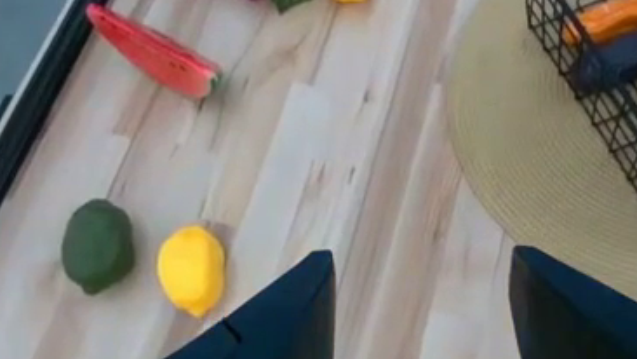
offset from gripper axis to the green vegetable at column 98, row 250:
Left: 23 centimetres, down: 15 centimetres.
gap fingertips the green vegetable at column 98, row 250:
41 centimetres.
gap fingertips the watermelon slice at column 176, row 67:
44 centimetres.
